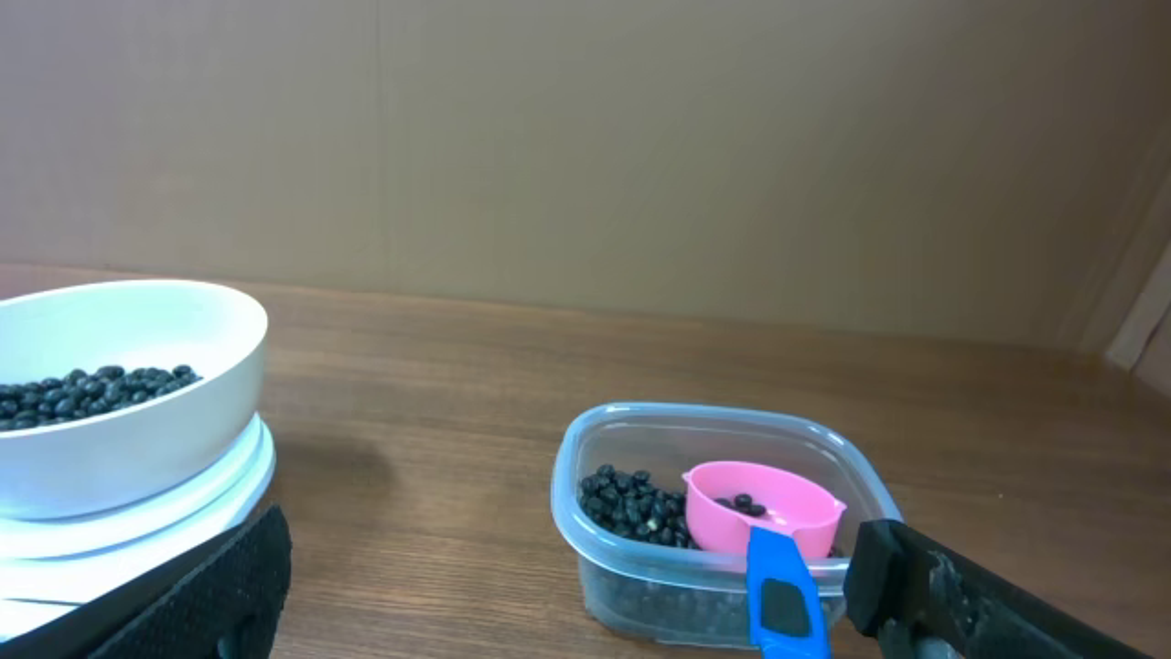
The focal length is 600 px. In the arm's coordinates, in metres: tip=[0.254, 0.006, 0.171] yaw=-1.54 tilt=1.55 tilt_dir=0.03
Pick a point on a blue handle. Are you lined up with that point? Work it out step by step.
Blue handle: at (785, 595)
Spot straight below the gripper: below the picture
Offset right in the picture ≈ 0.078 m
Offset up in the picture ≈ 0.075 m
Picture right, in the arm's axes = (cos(yaw), sin(yaw)) = (cos(-1.54), sin(-1.54)) = (0.031, -1.000)
Picture up, in the arm's axes = (-sin(yaw), cos(yaw)) = (1.000, 0.031)
Move = offset right × picture right + offset up × picture up = 0.078 × (0.031, -1.000) + 0.075 × (1.000, 0.031) = (0.077, -0.076) m
Target = tip + move = (0.254, 0.006) + (0.077, -0.076) = (0.331, -0.070) m
Length of the move = √(0.077² + (-0.076)²) = 0.108 m
Lined up (within 0.02 m)? 0.108 ≥ 0.02, so no
